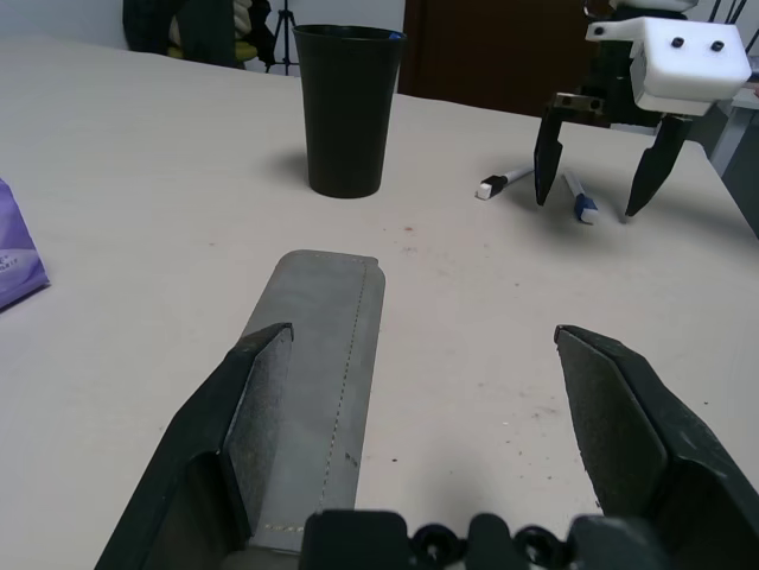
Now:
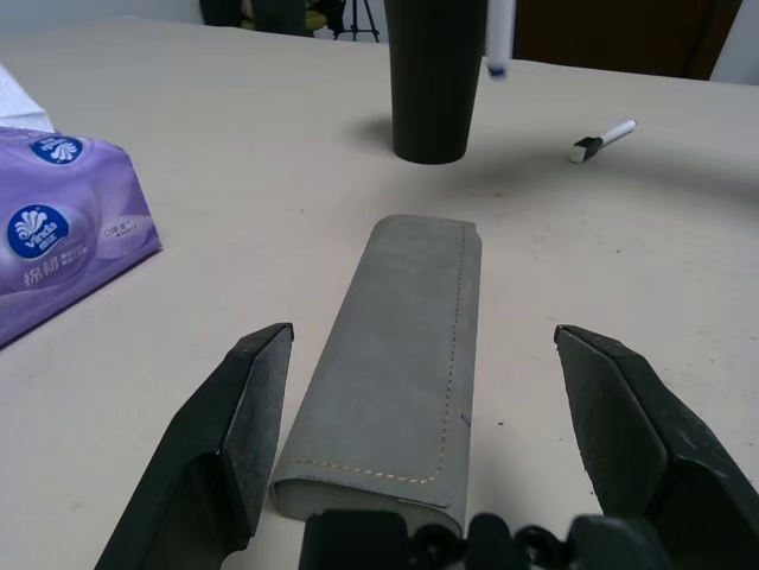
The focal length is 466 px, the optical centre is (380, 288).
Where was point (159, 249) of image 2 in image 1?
[46, 285]
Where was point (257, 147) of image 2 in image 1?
[168, 178]
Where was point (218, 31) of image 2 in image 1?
[140, 58]
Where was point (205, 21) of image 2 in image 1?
[129, 47]
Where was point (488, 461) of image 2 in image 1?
[378, 500]
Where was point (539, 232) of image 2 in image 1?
[444, 266]
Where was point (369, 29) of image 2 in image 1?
[298, 62]
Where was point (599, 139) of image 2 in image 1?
[504, 178]
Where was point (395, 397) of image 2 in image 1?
[280, 439]
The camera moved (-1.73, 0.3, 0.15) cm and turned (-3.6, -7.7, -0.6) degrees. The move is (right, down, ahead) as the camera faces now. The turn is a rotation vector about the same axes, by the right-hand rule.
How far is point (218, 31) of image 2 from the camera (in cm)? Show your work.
Same point in image 1: (140, 58)
Lens distortion: small
Corrected for the turn = (140, 58) rotated by (3.6, 7.7, 0.6) degrees = (211, 33)
Shift in x = 211 − 218 = -7 px, too small to triangulate
Estimated depth ≈ 83.5 cm
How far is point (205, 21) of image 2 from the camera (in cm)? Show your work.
Same point in image 1: (129, 47)
Lens distortion: small
Corrected for the turn = (129, 47) rotated by (3.6, 7.7, 0.6) degrees = (200, 22)
Shift in x = 200 − 205 = -5 px, too small to triangulate
Estimated depth ≈ 160.2 cm
